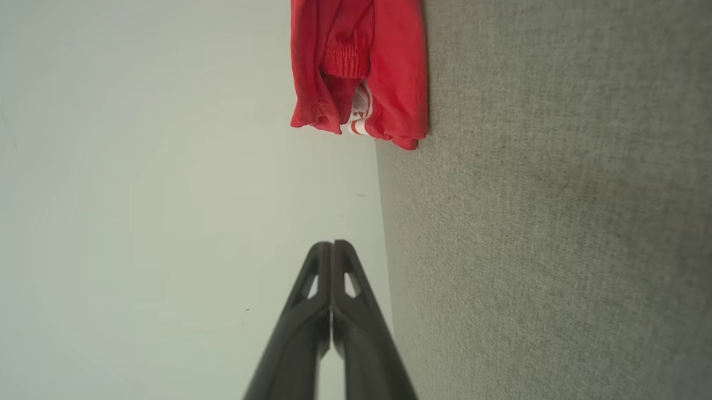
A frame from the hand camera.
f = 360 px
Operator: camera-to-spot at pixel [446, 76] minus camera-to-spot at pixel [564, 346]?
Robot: My estimate is 48 millimeters.
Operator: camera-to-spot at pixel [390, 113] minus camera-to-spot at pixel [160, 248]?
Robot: My estimate is -334 millimeters.
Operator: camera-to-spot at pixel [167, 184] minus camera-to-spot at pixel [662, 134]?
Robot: My estimate is 417 millimeters.
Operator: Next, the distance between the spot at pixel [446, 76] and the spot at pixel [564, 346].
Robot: Roughly 129 millimeters in a straight line.
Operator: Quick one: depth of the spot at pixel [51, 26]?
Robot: Somewhere near 402 millimeters.
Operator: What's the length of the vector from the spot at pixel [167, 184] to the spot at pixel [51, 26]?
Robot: I get 226 millimeters.
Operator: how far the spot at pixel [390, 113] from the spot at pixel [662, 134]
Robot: About 133 millimeters, straight-line.
